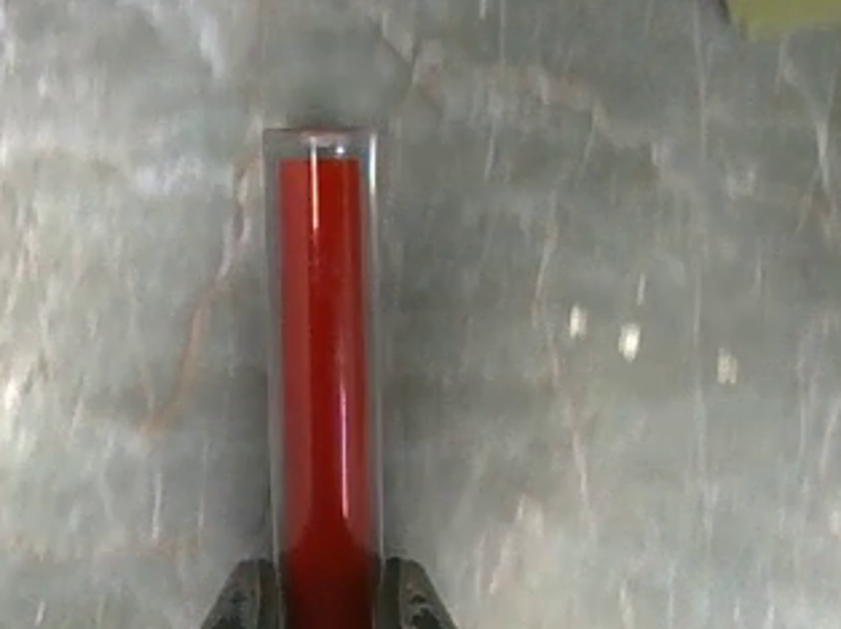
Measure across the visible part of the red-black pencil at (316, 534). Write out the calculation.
True size ≈ 1.2 cm
Edge pixels: (280, 535), (379, 534)
Apparent size = √((379 − 280)² + (535 − 534)²) = 99 px
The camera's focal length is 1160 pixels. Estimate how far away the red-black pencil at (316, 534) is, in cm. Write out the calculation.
Depth = focal length × true size / apparent size = 1160 × 1.2 / 99 = 14.1 cm
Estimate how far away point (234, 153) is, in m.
0.140
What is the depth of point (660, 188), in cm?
14.4
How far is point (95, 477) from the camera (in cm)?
14.9
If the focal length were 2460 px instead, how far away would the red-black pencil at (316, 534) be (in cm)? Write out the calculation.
Depth = focal length × true size / apparent size = 2460 × 1.2 / 99 = 29.8 cm
